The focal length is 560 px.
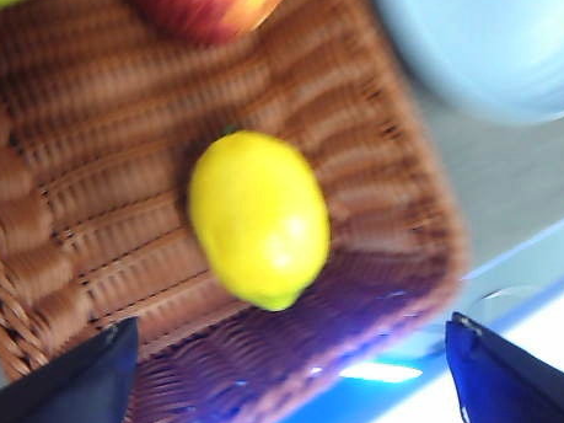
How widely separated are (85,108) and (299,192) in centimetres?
10.7

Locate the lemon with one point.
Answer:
(258, 219)

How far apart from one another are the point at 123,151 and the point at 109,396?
17.0 centimetres

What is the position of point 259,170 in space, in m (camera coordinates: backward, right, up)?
(-0.234, -0.009, 0.017)

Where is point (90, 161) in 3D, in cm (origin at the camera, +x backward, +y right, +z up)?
(-25.6, -8.7, 2.3)

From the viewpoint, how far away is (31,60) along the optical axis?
0.253 meters

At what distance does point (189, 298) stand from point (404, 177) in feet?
0.387

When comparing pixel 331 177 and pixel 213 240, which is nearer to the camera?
pixel 213 240

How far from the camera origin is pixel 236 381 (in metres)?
0.228

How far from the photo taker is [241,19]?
0.239 m

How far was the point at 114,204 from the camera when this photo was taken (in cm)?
25.8

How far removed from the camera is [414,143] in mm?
262

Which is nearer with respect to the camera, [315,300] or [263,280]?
[263,280]

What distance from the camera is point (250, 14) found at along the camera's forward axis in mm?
239

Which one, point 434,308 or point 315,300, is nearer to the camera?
point 434,308

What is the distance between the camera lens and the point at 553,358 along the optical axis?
1.173 feet

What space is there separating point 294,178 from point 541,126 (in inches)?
8.92

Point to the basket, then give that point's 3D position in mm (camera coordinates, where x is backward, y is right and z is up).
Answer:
[90, 171], at (-256, -87, 18)

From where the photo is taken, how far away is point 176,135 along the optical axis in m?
0.273
